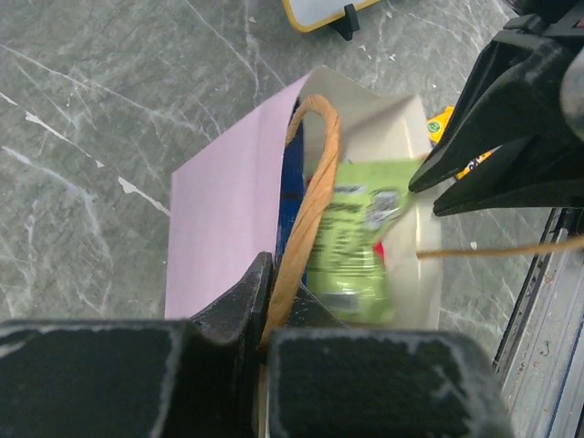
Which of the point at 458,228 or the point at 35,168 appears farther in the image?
the point at 458,228

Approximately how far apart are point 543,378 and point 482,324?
0.09m

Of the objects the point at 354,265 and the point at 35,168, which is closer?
the point at 354,265

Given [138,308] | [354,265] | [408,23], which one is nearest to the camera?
[354,265]

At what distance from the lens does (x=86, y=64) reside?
387 mm

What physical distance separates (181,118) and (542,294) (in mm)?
459

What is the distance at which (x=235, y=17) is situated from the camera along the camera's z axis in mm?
442

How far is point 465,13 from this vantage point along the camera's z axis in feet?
1.72

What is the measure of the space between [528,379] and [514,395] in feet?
0.09

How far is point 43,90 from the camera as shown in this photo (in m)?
0.37

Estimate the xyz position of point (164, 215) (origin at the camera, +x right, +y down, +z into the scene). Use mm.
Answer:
(-126, -5, 357)

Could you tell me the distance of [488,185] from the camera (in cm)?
15.2

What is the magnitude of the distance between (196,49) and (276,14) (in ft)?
0.39

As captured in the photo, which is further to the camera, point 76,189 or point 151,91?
point 151,91

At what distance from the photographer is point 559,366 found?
1.277 feet

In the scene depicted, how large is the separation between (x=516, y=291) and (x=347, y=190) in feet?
1.00

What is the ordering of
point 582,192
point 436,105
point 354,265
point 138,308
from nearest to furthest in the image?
point 582,192 → point 354,265 → point 138,308 → point 436,105

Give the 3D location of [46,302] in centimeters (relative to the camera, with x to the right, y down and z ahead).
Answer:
(-21.7, 7.2, 31.5)

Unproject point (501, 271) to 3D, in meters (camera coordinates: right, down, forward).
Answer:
(0.244, 0.058, 0.411)

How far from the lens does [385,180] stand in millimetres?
218

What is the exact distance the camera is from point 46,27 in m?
0.39

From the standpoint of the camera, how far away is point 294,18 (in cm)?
41.3

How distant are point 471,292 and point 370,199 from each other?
0.25 m
